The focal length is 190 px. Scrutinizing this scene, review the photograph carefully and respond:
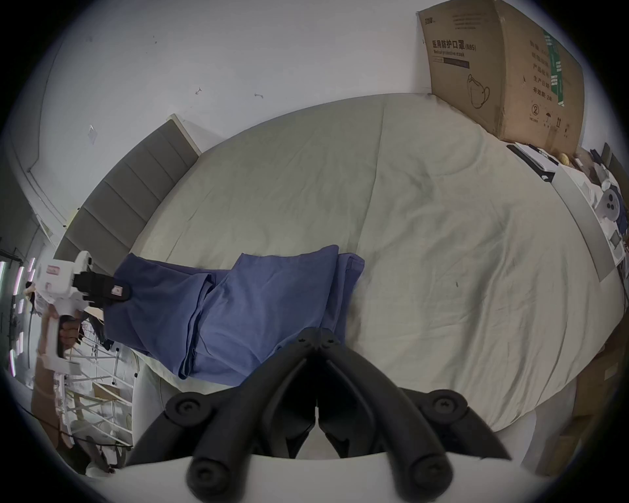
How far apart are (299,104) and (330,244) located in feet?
3.146

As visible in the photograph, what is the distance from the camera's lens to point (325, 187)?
333mm

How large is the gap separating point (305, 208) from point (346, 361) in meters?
0.276

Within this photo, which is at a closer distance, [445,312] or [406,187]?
[445,312]

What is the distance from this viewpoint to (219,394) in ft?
0.164

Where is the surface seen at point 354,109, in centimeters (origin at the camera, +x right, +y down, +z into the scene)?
(15.8, -55.5, 57.8)

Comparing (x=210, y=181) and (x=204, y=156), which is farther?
(x=204, y=156)

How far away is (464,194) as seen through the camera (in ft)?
0.765

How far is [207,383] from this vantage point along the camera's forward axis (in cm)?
18.9

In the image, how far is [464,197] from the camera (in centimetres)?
23.0

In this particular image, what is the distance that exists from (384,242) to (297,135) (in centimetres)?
51.3

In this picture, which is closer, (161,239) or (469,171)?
(469,171)

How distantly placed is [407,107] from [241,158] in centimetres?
64.1

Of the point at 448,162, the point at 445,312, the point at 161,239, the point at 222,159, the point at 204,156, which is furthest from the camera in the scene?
the point at 204,156

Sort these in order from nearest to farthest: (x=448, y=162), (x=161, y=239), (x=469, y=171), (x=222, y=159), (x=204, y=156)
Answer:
(x=469, y=171) < (x=448, y=162) < (x=161, y=239) < (x=222, y=159) < (x=204, y=156)

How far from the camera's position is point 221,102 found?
2.522 ft

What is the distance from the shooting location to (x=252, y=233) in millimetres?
324

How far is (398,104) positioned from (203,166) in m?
0.922

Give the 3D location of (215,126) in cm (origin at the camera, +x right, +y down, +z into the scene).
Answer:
(-62.7, -79.5, 90.3)

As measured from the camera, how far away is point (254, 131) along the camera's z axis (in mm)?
790

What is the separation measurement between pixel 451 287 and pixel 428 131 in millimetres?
427

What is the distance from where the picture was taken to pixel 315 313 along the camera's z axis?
19.3cm

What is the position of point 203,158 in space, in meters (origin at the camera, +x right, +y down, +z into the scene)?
(-0.669, -0.568, 0.906)
